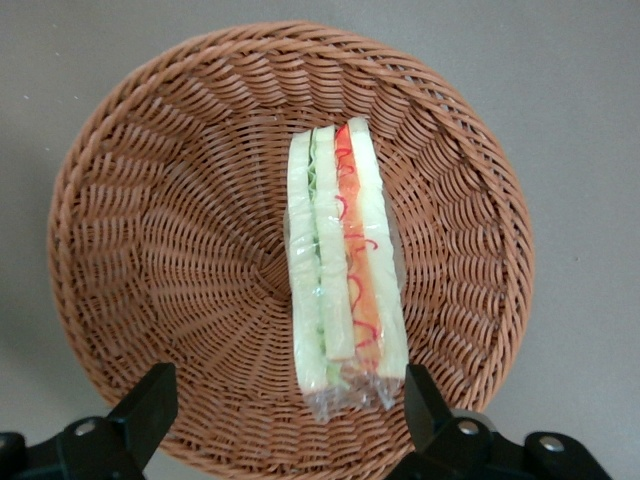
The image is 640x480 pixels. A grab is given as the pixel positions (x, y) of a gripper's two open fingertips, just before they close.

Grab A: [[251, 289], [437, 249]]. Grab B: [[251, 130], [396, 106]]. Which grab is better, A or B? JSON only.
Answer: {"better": "A", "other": "slips"}

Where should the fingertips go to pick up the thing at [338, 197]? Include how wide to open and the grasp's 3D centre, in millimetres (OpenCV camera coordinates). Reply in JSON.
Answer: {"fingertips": [[266, 265], [415, 243]], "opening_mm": 71, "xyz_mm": [8, 5, 184]}

